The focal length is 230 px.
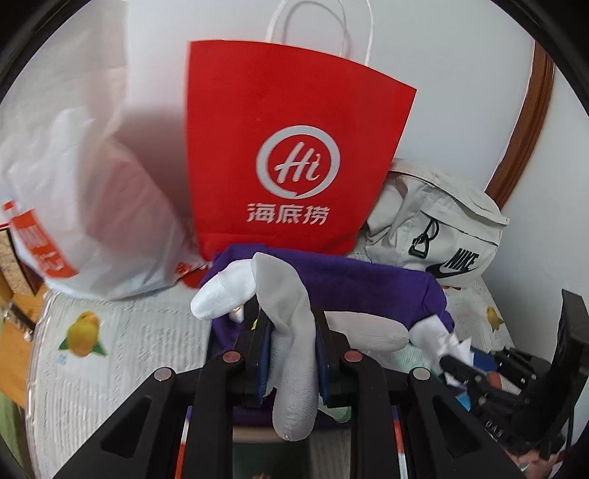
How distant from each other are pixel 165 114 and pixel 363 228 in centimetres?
35.3

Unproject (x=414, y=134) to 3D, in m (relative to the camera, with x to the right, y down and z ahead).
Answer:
(0.226, -0.221, 0.324)

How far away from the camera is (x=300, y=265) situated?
0.300m

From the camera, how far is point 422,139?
1.092 ft

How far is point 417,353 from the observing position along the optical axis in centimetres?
25.3

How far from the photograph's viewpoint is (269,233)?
0.924ft

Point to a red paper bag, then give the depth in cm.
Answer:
[287,147], 19.9 cm

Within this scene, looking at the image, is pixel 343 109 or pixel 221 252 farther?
pixel 221 252

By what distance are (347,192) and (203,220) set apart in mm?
173

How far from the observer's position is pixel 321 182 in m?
0.234

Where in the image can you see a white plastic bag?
[74, 192]

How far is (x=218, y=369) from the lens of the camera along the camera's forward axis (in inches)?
2.66

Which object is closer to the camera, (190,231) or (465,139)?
(190,231)

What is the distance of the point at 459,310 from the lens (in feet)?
1.105

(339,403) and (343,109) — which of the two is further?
(343,109)

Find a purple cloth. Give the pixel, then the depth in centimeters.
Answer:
(368, 284), 32.2 centimeters

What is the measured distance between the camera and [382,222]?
31.5 cm

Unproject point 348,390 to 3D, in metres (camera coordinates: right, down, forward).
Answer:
(0.019, 0.044, 0.064)

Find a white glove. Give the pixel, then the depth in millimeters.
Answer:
[291,369], 86 millimeters

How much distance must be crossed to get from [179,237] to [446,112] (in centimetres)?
50.4

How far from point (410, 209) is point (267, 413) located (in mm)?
305
